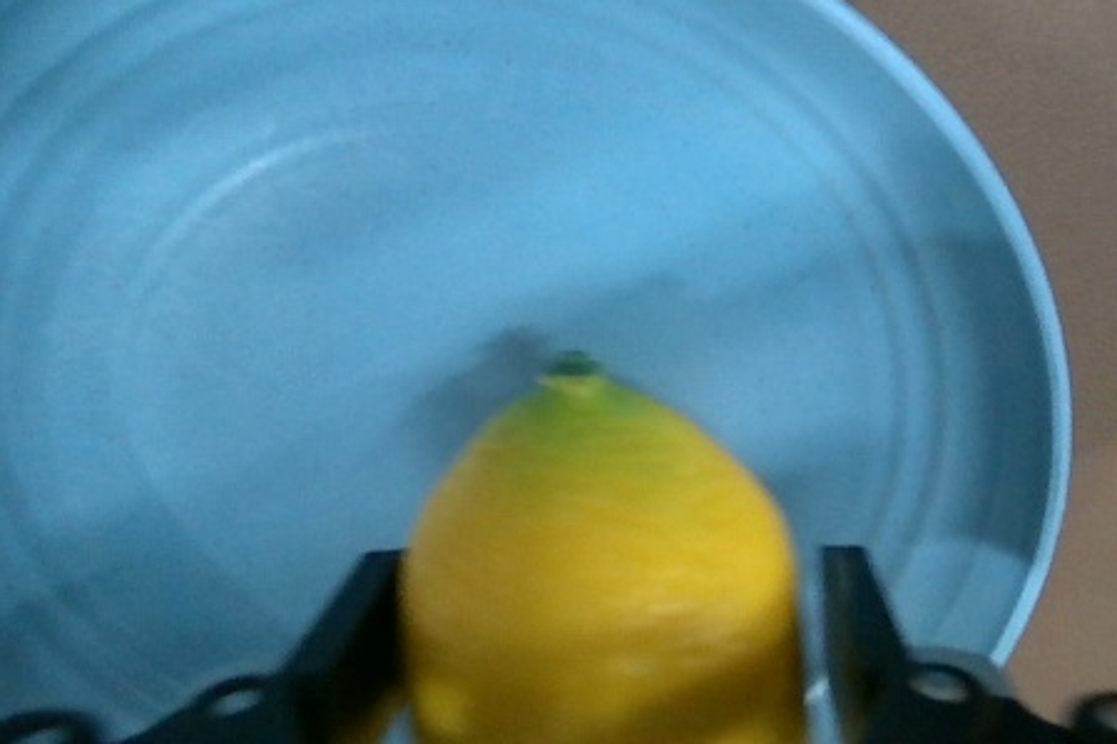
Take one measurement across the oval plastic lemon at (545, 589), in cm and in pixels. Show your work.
Real size ~ 5.3 cm
Edges: (404, 589), (794, 589)
Size in the image = 794 - 404 = 390 px
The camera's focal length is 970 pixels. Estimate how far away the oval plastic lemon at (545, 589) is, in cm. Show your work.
Depth = focal length * real size / size in the image = 970 * 5.3 / 390 = 13.2 cm
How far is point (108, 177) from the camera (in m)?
0.146
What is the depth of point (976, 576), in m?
0.165
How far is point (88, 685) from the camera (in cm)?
17.1
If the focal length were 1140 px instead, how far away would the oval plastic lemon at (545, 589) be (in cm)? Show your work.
Depth = focal length * real size / size in the image = 1140 * 5.3 / 390 = 15.5 cm
